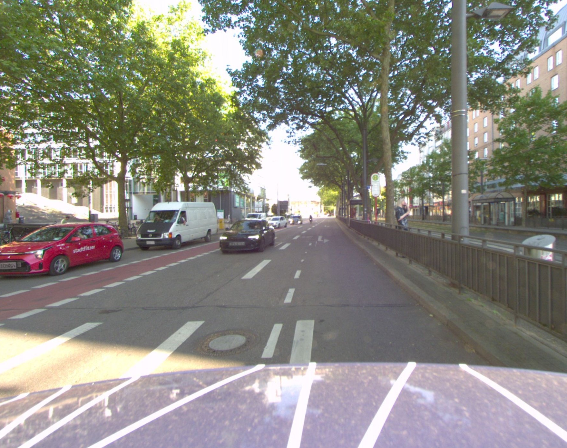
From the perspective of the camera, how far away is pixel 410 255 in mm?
7246

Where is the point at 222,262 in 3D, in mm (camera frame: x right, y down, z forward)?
(-2167, 1398, 11009)

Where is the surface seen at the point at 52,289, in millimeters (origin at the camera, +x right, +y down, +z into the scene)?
(-5652, 1620, 7953)

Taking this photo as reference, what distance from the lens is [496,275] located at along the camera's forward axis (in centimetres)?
354

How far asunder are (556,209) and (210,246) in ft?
130

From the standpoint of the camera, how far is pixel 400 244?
8310mm

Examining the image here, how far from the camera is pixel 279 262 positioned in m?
10.5

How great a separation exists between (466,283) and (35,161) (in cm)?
2533

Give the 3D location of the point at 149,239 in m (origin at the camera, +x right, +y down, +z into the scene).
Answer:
(-6.26, 0.74, 14.68)

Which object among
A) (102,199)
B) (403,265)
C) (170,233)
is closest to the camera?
(403,265)

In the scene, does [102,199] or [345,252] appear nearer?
[345,252]

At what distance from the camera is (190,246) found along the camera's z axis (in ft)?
58.0

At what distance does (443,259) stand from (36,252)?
10.3 metres

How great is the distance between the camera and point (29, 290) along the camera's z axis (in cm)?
801

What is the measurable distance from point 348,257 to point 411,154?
3678 centimetres

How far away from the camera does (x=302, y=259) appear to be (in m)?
11.0

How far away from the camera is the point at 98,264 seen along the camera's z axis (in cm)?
1174

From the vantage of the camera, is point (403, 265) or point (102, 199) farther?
point (102, 199)

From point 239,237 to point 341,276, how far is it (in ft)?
18.8

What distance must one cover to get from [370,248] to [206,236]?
11.0 m

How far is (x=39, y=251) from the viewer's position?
876 centimetres

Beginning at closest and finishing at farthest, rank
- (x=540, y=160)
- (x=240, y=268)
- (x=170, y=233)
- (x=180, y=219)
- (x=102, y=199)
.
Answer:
(x=240, y=268) < (x=170, y=233) < (x=180, y=219) < (x=540, y=160) < (x=102, y=199)

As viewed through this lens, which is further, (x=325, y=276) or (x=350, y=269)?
(x=350, y=269)
